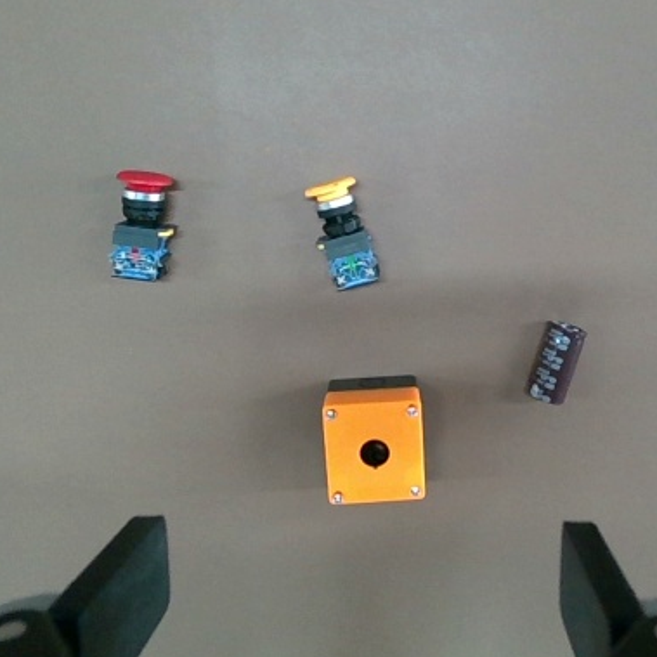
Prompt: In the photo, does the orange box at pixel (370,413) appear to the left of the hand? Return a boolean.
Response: true

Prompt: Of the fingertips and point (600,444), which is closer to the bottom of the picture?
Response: the fingertips

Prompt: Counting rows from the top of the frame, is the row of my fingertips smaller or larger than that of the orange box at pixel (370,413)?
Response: larger

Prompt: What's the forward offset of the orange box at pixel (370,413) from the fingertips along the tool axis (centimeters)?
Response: approx. 32.2 cm

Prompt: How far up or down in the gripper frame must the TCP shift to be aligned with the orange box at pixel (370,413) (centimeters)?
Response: down: 6.5 cm

